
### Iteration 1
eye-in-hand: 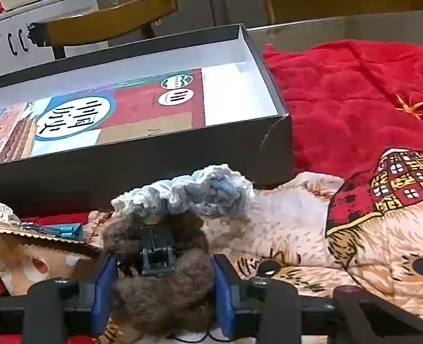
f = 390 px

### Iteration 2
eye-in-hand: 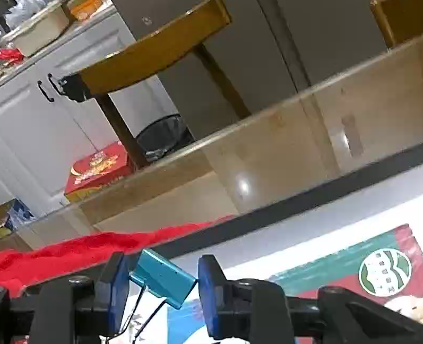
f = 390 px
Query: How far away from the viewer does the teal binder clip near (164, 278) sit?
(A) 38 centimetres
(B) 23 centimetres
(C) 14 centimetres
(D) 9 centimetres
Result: C
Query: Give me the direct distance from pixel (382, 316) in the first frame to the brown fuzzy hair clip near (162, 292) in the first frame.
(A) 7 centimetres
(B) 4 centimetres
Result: A
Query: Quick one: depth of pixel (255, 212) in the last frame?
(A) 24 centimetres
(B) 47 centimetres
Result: A
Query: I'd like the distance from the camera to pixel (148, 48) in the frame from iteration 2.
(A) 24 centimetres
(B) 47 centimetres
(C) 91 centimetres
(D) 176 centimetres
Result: C
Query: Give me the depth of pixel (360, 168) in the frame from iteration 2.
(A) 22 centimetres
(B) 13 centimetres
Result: A
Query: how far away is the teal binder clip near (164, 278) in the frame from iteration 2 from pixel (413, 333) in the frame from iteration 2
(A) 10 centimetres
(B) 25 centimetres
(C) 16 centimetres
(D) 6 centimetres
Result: A
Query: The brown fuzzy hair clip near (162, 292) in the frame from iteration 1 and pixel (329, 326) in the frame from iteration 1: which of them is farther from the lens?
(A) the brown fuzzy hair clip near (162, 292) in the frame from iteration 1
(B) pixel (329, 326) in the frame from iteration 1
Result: A
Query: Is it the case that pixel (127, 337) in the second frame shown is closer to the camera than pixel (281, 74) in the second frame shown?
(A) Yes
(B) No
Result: A
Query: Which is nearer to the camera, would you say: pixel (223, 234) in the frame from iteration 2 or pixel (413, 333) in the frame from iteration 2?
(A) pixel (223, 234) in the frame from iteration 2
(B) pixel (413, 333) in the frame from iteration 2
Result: B
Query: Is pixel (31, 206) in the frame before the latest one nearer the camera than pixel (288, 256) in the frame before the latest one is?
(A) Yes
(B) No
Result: B
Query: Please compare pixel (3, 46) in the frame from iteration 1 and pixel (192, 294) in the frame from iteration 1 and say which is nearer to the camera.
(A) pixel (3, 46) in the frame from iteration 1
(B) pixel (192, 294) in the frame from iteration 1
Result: B
